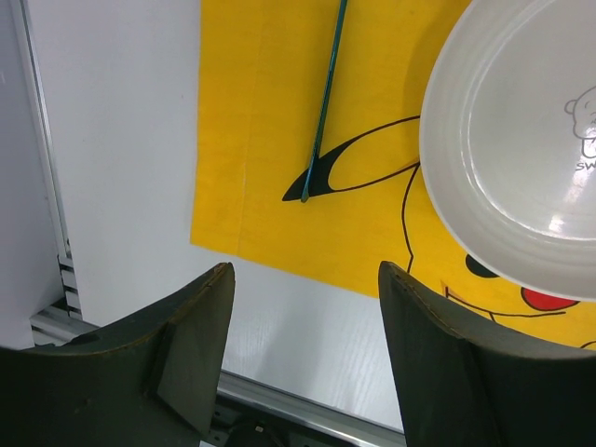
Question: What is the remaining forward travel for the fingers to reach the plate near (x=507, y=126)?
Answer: Close to 9.7 cm.

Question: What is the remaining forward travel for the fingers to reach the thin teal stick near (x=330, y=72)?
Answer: Close to 13.9 cm.

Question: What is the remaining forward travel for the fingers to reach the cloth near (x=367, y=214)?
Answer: Close to 9.1 cm.

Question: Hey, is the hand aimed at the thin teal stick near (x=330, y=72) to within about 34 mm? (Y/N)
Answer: Y

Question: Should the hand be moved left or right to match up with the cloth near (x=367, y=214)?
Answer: It's right for the cloth near (x=367, y=214).

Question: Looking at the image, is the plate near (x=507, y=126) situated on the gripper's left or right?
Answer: Right, I think.

